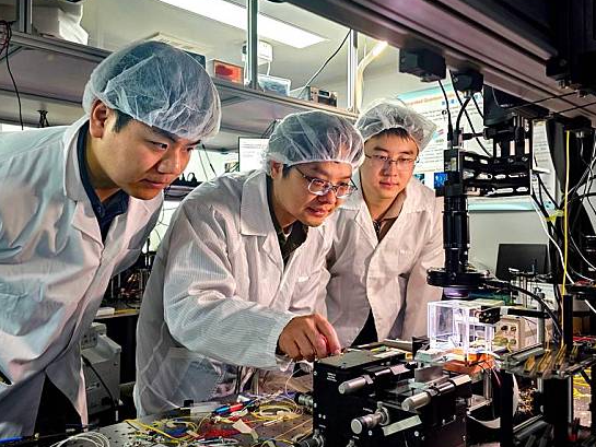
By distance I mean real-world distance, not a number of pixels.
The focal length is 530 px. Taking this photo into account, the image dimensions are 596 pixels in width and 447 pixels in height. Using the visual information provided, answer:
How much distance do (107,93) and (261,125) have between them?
85.8 inches

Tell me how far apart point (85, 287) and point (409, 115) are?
127 cm

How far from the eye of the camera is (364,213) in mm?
2020

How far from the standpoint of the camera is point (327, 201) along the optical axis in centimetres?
159

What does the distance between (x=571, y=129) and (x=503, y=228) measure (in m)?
2.68

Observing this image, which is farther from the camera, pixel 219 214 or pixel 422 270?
pixel 422 270

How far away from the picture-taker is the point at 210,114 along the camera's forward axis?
4.63 ft

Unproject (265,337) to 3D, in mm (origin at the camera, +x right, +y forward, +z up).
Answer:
(-75, 1229, -262)

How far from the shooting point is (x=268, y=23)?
376 centimetres

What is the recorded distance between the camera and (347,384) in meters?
0.93

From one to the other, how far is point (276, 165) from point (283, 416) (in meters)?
0.79

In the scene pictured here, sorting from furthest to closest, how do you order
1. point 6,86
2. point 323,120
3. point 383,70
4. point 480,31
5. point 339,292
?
1. point 383,70
2. point 6,86
3. point 339,292
4. point 323,120
5. point 480,31

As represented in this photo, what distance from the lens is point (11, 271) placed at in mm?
1343

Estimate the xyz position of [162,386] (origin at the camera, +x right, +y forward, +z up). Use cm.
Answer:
(-39, 152, -46)

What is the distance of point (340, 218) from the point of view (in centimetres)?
199

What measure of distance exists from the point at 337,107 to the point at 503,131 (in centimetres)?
205

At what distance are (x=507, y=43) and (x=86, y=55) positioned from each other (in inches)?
68.9

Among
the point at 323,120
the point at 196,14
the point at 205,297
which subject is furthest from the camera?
the point at 196,14

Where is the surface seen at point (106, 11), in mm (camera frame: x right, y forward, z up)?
(-1305, 3709, 1447)

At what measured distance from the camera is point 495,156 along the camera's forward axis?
101 centimetres

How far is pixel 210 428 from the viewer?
1137 mm

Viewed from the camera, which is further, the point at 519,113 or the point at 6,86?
the point at 6,86
